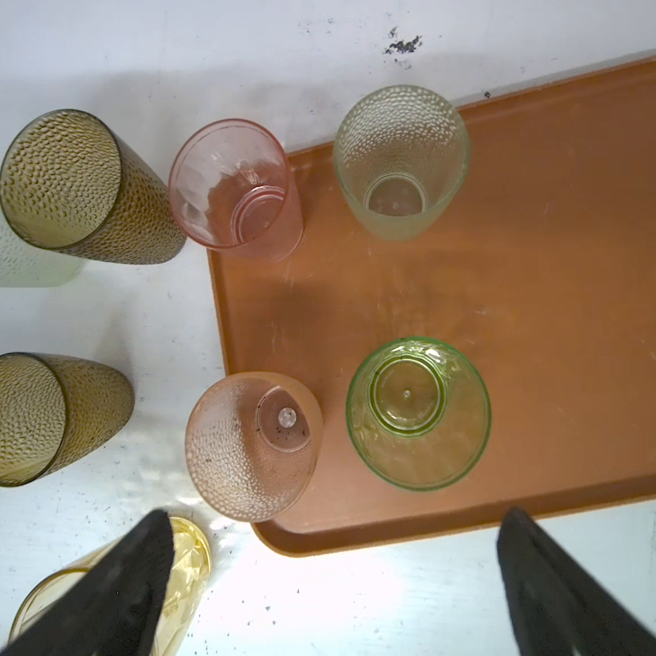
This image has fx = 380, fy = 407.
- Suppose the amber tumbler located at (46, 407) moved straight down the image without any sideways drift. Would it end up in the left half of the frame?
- yes
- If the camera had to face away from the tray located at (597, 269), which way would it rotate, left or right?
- left
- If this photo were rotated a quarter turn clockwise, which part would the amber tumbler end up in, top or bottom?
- top
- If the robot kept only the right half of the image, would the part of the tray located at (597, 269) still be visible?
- yes
